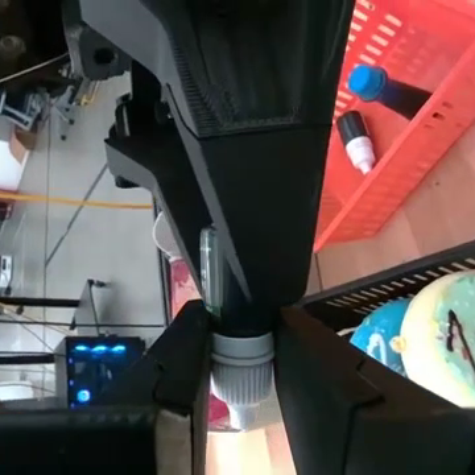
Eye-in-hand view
1. Poking the orange basket at 425,38 so it moves toward the image's vertical centre line: left or right side?
right
2. Suppose the orange basket at 425,38 gets nudged to the left in the picture; would it end up more centred?
yes
